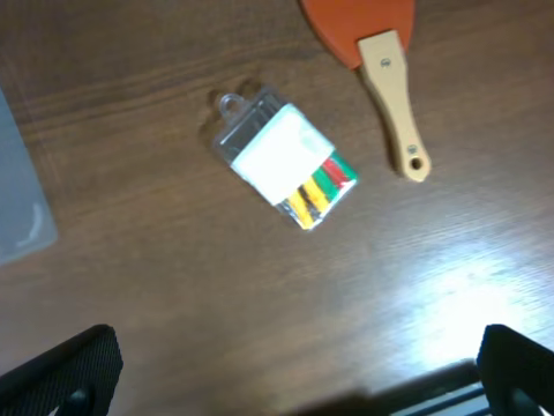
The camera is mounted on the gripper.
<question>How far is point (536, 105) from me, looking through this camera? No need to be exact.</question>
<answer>Depth: 33 centimetres.</answer>
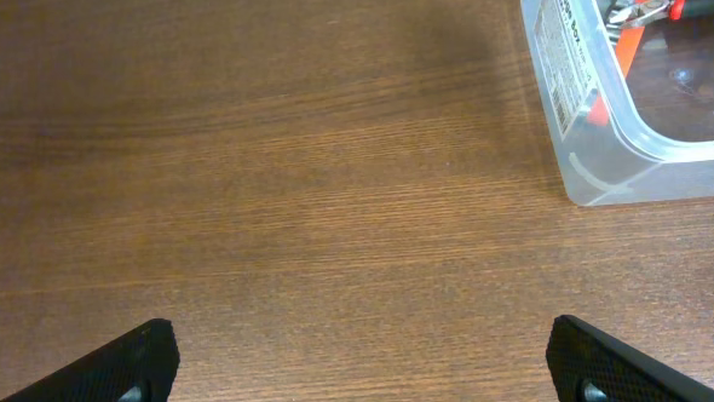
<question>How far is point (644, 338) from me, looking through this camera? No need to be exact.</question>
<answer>Depth: 20 centimetres.</answer>
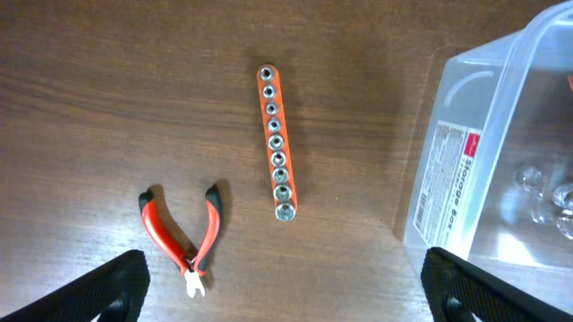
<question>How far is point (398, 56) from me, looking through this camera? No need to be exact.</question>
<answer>Depth: 22 centimetres.</answer>
